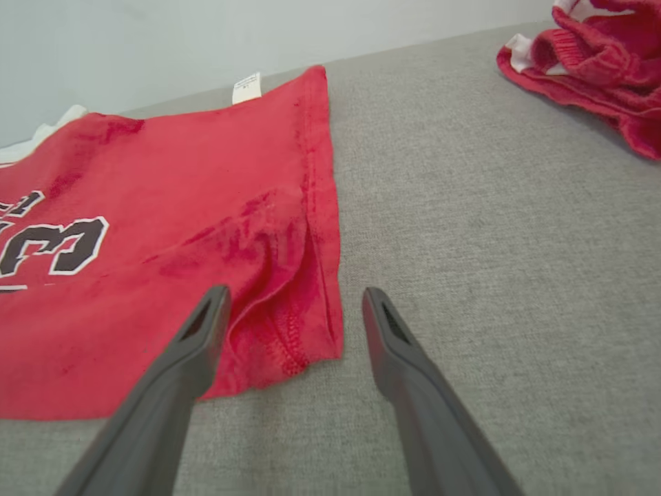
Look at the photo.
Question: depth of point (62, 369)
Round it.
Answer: Point (62, 369) sits about 5 inches away.

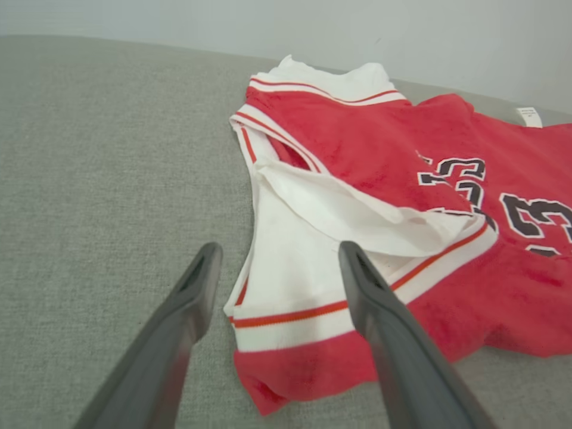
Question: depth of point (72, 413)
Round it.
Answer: Point (72, 413) sits about 4 inches away.

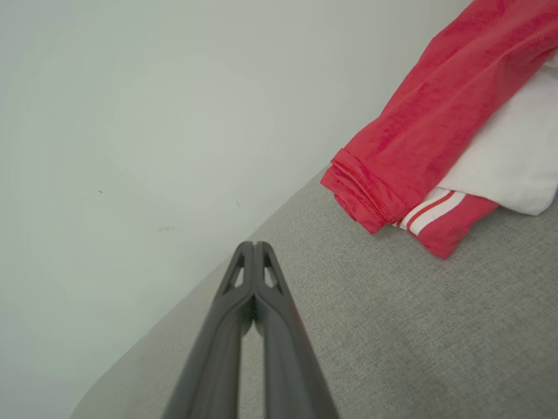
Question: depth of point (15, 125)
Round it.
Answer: Point (15, 125) sits about 15 inches away.

